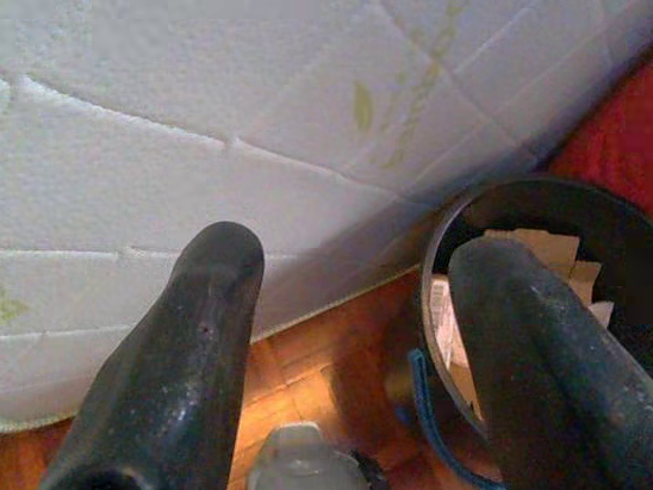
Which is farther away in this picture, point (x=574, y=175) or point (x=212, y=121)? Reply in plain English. Comparing point (x=574, y=175) with point (x=212, y=121), the object at greater depth is point (x=574, y=175).
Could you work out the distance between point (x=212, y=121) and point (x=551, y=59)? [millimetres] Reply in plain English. The actual distance between point (x=212, y=121) and point (x=551, y=59) is close to 250 millimeters.
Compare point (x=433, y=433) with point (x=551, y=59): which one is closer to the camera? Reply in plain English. For point (x=433, y=433) versus point (x=551, y=59), closer to the camera is point (x=551, y=59).
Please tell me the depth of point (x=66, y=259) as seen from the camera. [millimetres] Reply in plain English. As far as I can tell, point (x=66, y=259) is 264 millimeters from the camera.
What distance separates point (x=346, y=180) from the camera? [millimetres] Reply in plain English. The distance between the lens and point (x=346, y=180) is 342 millimeters.
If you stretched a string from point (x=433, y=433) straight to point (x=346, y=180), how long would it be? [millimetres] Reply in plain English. From point (x=433, y=433) to point (x=346, y=180) it is 212 millimeters.
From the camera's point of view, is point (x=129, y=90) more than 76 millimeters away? yes
